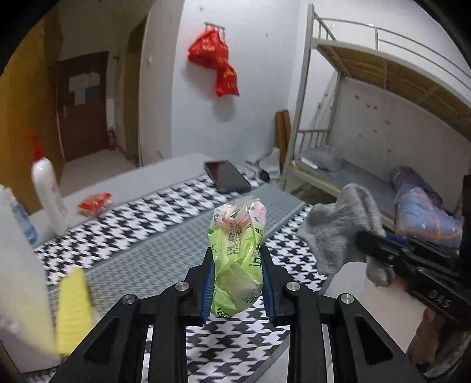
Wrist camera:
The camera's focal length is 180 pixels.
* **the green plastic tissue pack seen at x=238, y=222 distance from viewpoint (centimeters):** 12
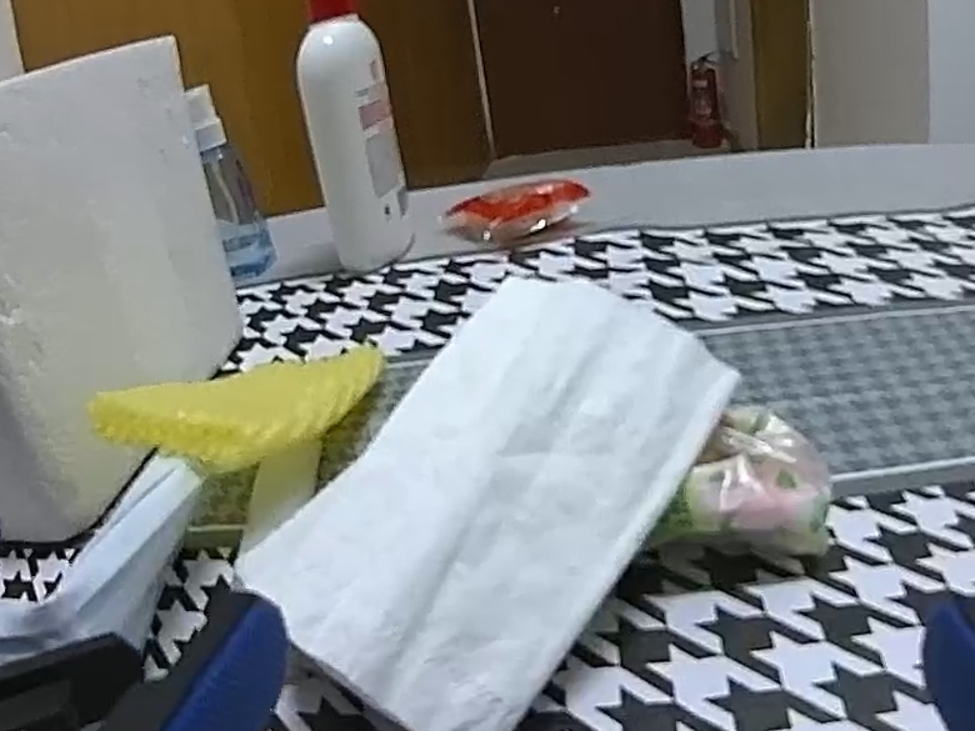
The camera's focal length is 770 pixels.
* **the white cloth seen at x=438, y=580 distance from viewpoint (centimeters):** 15
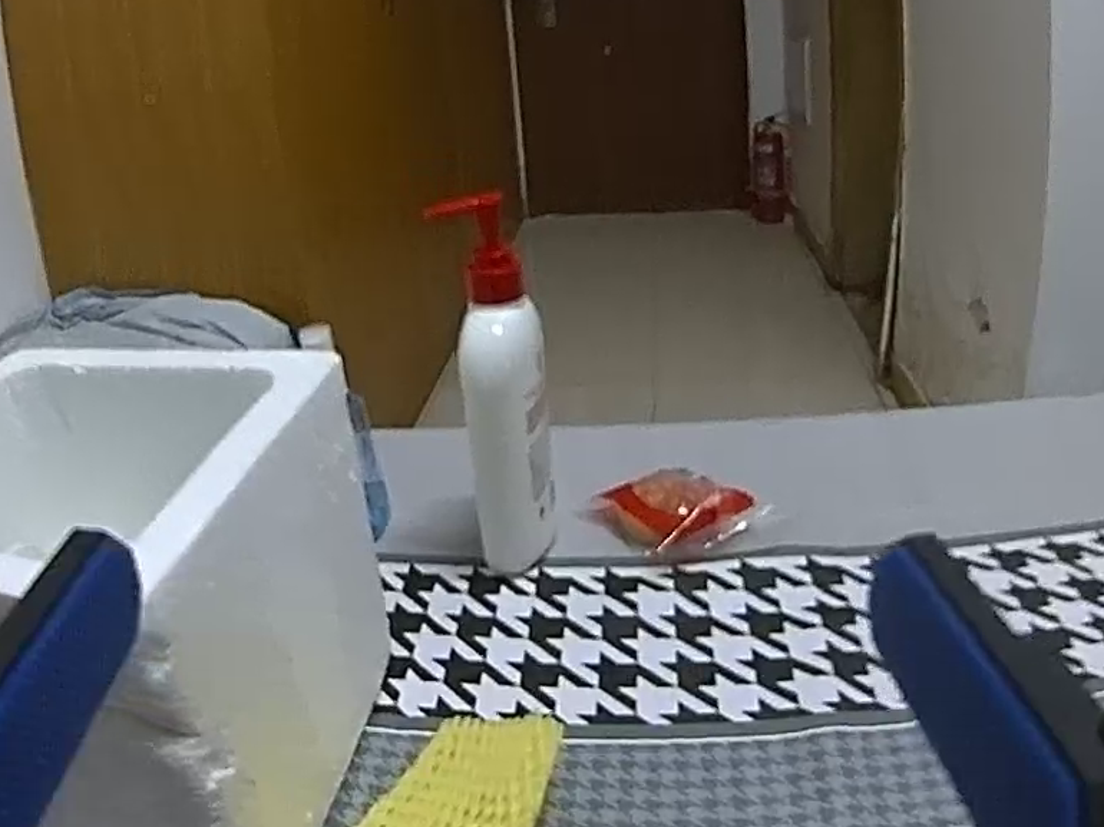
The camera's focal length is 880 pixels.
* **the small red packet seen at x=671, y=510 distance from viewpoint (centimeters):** 46
